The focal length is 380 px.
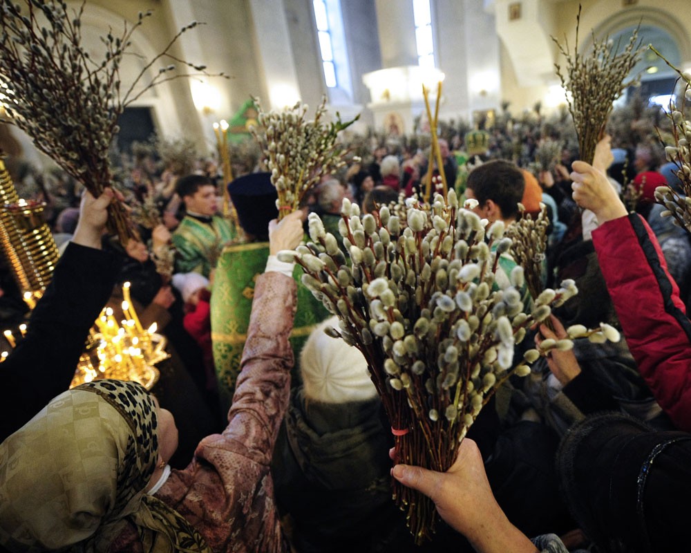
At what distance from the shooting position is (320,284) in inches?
25.7

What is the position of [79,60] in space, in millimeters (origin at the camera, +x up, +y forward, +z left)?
(770, 1370, 950)

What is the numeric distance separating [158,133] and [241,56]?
3.22m

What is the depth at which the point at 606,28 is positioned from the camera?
1140cm

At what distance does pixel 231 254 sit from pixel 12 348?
1.07 metres

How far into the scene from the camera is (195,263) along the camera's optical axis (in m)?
3.16

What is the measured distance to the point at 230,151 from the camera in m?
8.04

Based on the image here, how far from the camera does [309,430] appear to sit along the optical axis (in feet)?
4.34

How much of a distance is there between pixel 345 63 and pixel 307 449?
1439 centimetres

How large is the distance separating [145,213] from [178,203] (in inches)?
38.2

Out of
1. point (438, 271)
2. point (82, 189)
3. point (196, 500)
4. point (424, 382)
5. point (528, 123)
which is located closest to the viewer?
point (438, 271)

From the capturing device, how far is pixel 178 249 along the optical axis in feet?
10.2

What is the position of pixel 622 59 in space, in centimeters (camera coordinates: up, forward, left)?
(86, 153, -110)

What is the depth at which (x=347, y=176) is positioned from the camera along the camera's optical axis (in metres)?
5.13

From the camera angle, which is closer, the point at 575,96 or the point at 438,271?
the point at 438,271

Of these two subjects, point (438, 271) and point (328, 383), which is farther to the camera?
point (328, 383)

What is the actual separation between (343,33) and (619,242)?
13.4 m

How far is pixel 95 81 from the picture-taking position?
4.45 ft

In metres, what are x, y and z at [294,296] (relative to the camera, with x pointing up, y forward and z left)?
(-0.07, 1.35, 0.18)

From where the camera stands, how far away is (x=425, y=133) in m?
9.58

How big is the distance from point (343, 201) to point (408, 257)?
16 cm

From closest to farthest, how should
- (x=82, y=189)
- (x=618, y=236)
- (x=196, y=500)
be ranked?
(x=196, y=500), (x=618, y=236), (x=82, y=189)

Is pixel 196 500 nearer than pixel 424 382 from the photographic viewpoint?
No
